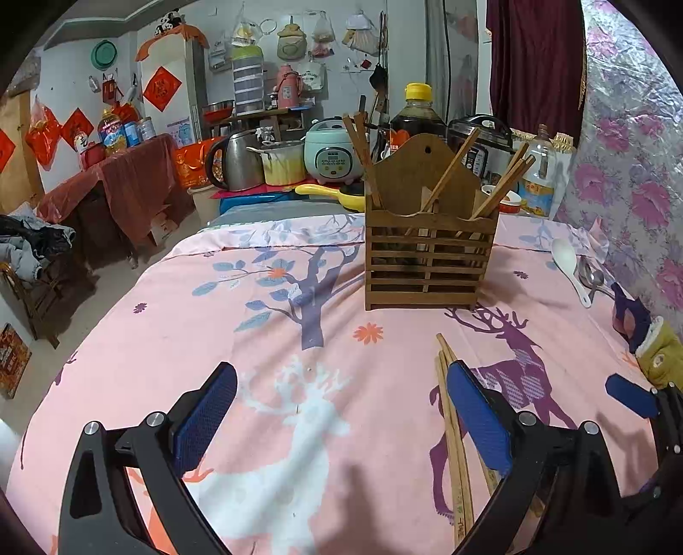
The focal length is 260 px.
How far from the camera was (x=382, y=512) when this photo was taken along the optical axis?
12.7 centimetres

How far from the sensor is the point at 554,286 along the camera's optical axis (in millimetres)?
329

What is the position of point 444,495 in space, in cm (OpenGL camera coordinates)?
(7.1, -14.3, -13.2)

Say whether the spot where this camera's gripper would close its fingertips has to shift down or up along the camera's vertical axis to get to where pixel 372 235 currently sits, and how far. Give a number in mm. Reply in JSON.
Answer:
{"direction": "up", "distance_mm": 91}

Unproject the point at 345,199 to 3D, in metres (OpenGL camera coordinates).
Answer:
(0.005, 0.226, -0.623)

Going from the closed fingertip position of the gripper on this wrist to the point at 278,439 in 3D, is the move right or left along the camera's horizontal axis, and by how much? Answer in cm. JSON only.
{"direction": "left", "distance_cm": 4.9}

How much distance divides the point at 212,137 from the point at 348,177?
5.704 ft

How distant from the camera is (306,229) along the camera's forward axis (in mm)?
508

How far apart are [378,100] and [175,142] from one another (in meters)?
1.703

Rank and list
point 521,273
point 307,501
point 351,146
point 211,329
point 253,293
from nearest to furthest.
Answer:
point 307,501 < point 211,329 < point 253,293 < point 521,273 < point 351,146

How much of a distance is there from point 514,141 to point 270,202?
951 mm

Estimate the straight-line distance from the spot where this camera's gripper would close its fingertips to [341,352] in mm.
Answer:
123

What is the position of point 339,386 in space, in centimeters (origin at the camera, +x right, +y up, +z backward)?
(-0.3, -8.3, -21.8)

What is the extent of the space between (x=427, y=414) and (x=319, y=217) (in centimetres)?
44.7

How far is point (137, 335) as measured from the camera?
0.261 m

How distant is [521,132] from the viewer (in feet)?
2.211

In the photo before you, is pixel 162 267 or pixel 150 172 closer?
pixel 162 267

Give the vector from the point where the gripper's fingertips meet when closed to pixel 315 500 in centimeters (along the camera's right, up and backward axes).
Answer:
(-1.8, -10.8, -0.5)

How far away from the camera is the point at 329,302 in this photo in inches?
12.37

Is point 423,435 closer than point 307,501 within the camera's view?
No

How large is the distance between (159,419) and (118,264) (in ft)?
6.928

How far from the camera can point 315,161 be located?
771mm

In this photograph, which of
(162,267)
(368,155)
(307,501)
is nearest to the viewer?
(307,501)

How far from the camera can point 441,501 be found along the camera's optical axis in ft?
0.422

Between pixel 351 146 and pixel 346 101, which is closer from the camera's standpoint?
pixel 351 146

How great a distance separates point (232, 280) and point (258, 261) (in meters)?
0.063

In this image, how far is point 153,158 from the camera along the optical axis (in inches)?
50.07
